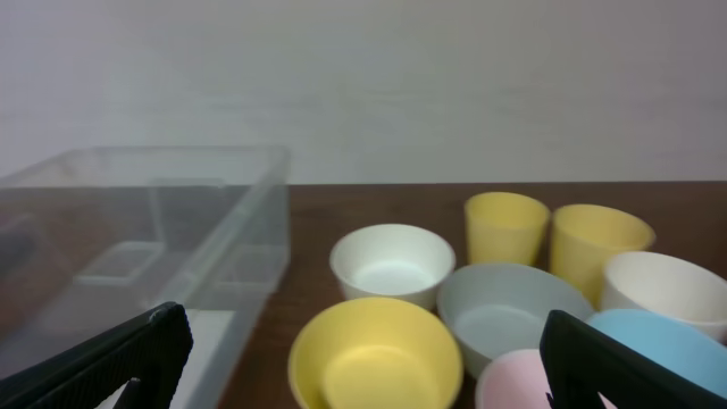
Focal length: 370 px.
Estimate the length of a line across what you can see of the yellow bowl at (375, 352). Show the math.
True size ~ 11.8 cm
Edges: (291, 353), (458, 353)
Size in pixels = 458 - 291 = 167 px
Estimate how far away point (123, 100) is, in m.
0.596
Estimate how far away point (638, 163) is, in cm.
59.4
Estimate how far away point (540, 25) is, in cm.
51.7
